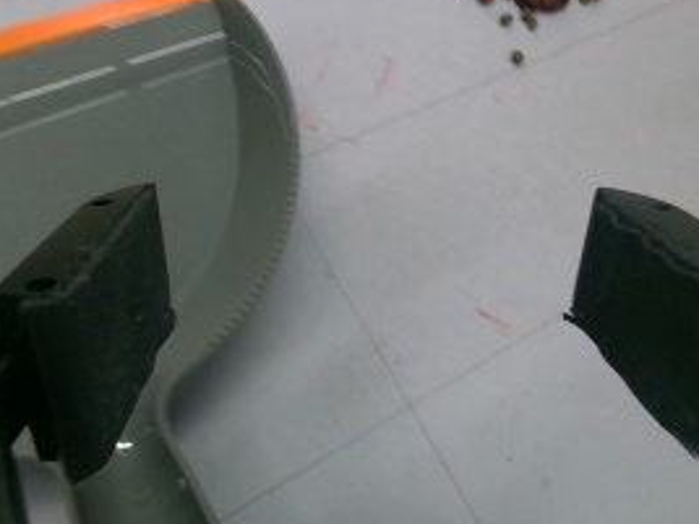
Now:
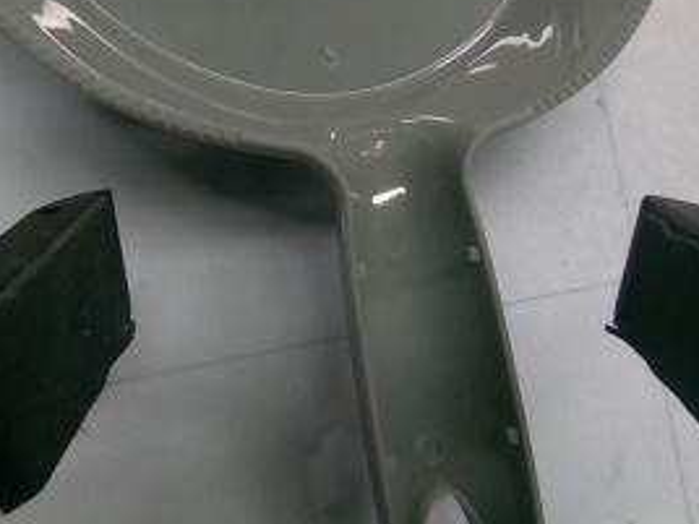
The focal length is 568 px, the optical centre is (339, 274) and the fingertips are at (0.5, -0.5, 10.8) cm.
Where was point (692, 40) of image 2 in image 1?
[392, 194]
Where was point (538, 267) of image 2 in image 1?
[313, 433]
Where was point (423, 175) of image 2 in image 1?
[137, 425]
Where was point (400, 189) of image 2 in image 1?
[127, 442]
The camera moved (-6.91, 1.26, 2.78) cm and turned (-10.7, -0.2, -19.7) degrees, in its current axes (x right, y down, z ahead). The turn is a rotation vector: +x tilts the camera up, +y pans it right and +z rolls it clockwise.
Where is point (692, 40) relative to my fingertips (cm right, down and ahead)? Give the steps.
In image 1: (392, 194)
Lens distortion: small
With the camera's turn undone = (392, 194) rotated by (10.7, 0.2, 19.7) degrees = (440, 108)
Parallax in x = 440 - 692 = -252 px
Pixels from centre = 440 - 339 = 101 px
Depth = (focal length · move right - pixels from centre · move ahead) / parallax = (568 · (-6.91) - 101 · 2.78) / (-252) = (-3924.88 - 280.78) / (-252) = -4205.66 / (-252) = 16.7 cm
Right of the camera ≈ 10.5 cm
Down from the camera ≈ -7.0 cm
From the fingertips = (right, down, depth) - fingertips = (10.5, -7.0, 16.7) - (0.5, -0.5, 10.8) = (10.0, -6.5, 5.9) cm
Between the fingers? no
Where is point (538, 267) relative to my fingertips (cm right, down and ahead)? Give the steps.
In image 1: (313, 433)
Lens distortion: small
With the camera's turn undone = (313, 433) rotated by (10.7, 0.2, 19.7) degrees = (283, 308)
Parallax in x = 283 - 538 = -255 px
Pixels from centre = 283 - 339 = -56 px
Depth = (focal length · move right - pixels from centre · move ahead) / parallax = (568 · (-6.91) - (-56) · 2.78) / (-255) = (-3924.88 - (-155.68)) / (-255) = -3769.2 / (-255) = 14.8 cm
Right of the camera = (x - centre x) · depth / focal length = (538 - 339) · 14.8 / 568 = 5.2 cm
Down from the camera = (y - centre y) · depth / focal length = (267 - 274) · 14.8 / 568 = -0.2 cm
From the fingertips = (right, down, depth) - fingertips = (5.2, -0.2, 14.8) - (0.5, -0.5, 10.8) = (4.7, 0.3, 4.0) cm
Between the fingers? no
